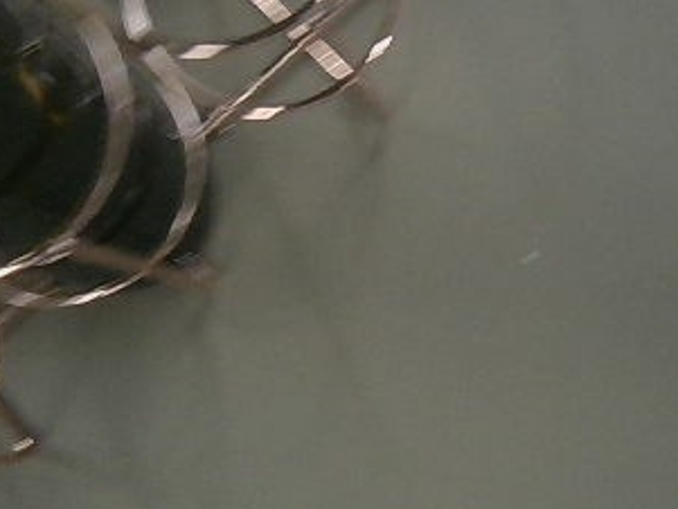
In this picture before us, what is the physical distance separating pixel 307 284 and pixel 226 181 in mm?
47

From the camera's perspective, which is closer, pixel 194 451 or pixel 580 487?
pixel 580 487

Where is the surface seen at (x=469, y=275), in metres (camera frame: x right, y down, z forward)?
(0.044, 0.007, 0.353)

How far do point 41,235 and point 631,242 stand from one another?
18.7cm

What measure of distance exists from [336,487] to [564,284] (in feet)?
0.334

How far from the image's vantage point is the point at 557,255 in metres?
0.348

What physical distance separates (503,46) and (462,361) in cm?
11.0

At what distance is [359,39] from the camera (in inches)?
14.58

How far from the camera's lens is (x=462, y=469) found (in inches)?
13.57

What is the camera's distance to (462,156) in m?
0.358

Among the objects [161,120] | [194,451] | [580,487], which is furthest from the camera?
[194,451]

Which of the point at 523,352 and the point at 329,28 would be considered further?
the point at 329,28

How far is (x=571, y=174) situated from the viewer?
351 millimetres

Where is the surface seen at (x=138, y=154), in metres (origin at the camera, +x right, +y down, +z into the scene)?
(-0.056, -0.028, 0.298)

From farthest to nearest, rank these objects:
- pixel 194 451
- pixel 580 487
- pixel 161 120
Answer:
1. pixel 194 451
2. pixel 580 487
3. pixel 161 120

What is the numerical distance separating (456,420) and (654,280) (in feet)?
0.264

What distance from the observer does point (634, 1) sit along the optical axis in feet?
1.165

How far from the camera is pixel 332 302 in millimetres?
360

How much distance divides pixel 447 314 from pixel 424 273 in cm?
1.6

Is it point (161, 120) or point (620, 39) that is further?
point (620, 39)

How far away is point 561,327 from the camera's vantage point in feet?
1.131

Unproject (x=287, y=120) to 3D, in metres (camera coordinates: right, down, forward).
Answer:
(-0.018, -0.047, 0.371)

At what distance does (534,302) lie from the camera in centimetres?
34.7
